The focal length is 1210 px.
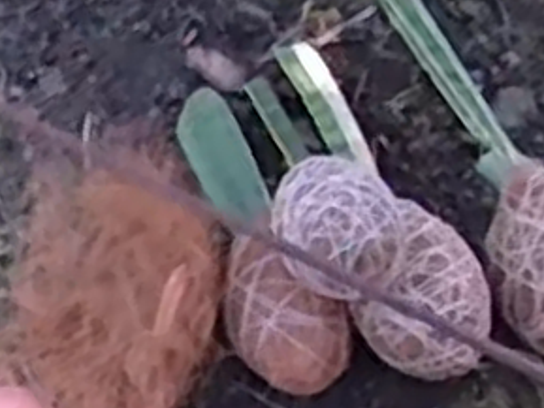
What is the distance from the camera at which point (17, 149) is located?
795 mm

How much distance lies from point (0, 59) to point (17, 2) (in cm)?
6.1

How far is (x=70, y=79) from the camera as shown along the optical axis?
2.753ft

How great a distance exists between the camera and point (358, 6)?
0.884 metres

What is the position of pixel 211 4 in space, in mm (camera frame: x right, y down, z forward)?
(-44, -146, 890)

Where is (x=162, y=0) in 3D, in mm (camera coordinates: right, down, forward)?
(-81, -151, 896)

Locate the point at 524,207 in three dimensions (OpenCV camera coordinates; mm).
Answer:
(143, 2, 722)

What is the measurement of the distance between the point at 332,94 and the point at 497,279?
17.8 cm

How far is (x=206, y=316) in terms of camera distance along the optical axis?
67.1cm

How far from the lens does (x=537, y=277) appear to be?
704 mm

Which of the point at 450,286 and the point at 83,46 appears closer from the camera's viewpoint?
the point at 450,286

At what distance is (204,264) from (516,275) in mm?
178

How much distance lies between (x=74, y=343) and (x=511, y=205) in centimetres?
26.8

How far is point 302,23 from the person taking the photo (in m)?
0.882

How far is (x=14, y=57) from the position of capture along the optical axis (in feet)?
2.776

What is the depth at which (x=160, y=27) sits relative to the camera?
2.902 feet

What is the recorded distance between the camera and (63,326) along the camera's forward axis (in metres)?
0.692

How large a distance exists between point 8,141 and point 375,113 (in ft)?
0.822

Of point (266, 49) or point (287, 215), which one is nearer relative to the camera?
point (287, 215)
